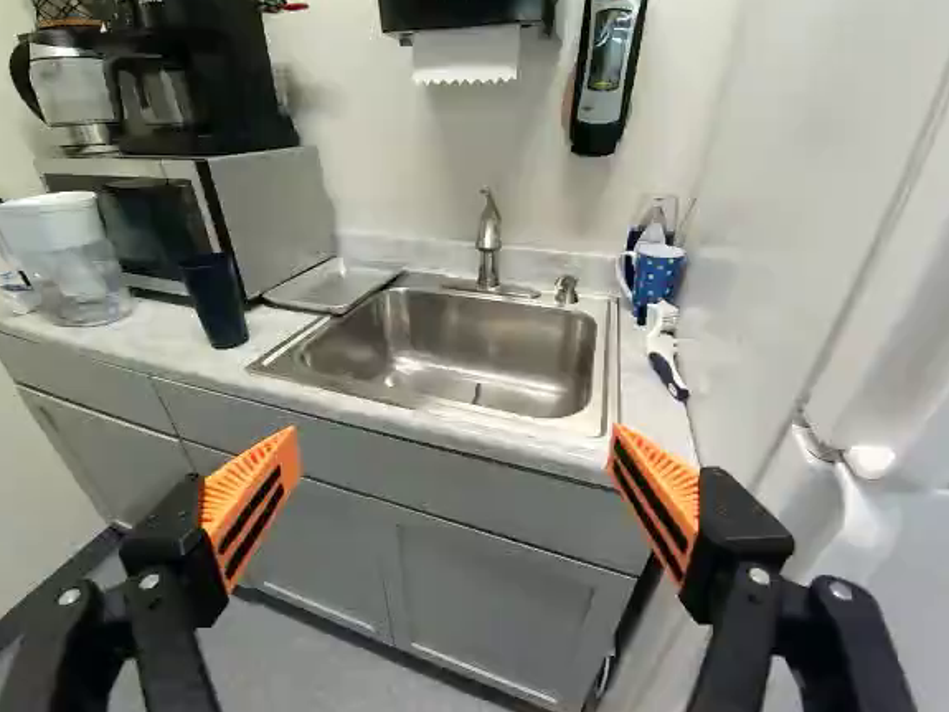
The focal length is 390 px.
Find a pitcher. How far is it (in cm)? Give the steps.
Position in the image: (61, 261)
Opposite edges: (36, 195), (80, 325)
Apparent size = √((80 - 36)² + (325 - 195)²) = 137 px
Physical size ≈ 26.0 cm
Distance from the camera = focal length × physical size / apparent size = 390 × 26.0 / 137 = 74.0 cm
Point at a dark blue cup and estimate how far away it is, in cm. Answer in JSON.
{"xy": [217, 303], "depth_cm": 70.5}
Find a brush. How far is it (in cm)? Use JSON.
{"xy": [664, 351], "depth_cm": 70.2}
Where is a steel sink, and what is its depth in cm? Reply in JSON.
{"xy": [601, 369], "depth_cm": 67.9}
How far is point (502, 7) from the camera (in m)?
0.628
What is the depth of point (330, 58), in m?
0.954
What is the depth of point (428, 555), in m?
0.727
